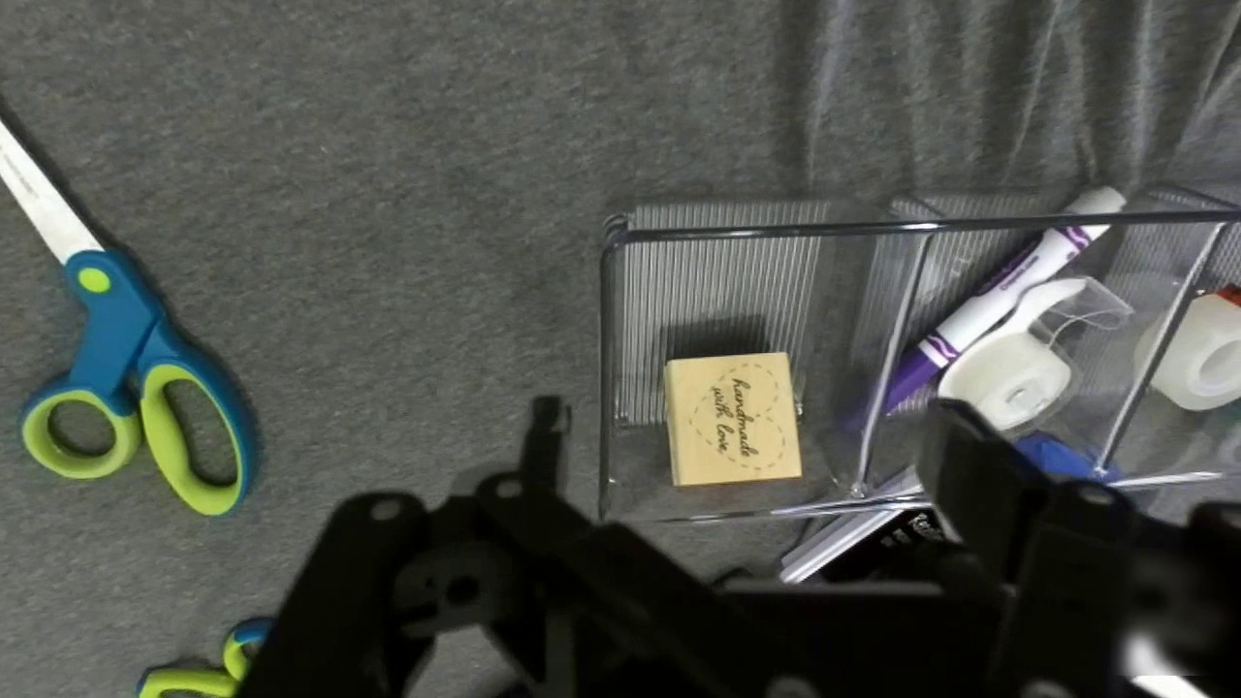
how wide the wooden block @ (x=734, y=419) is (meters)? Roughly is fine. About 0.05 meters.
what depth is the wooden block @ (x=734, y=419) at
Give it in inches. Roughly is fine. About 12 inches.
